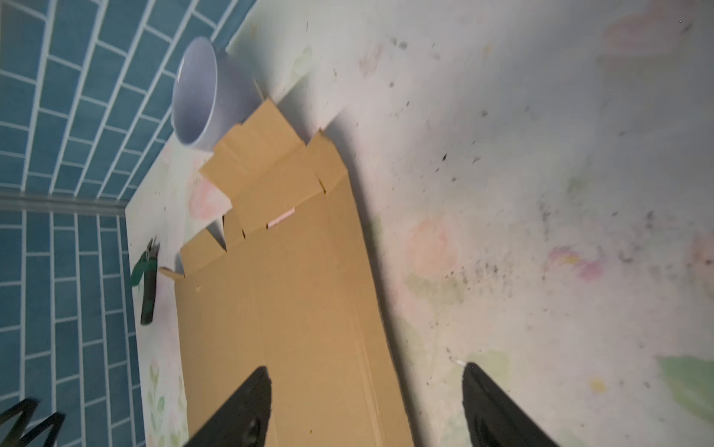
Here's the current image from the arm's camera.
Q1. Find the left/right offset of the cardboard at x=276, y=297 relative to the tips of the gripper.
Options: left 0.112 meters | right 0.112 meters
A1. left 0.112 meters

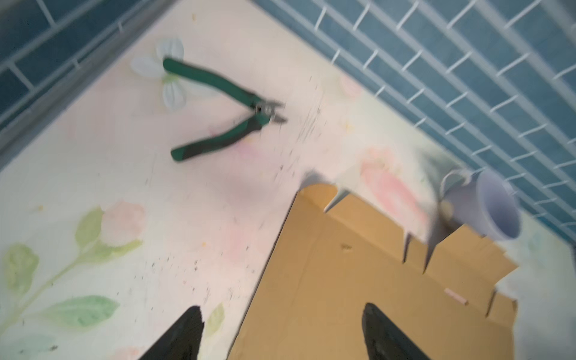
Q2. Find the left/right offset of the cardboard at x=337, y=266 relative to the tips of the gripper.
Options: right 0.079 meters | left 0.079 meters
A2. right 0.079 meters

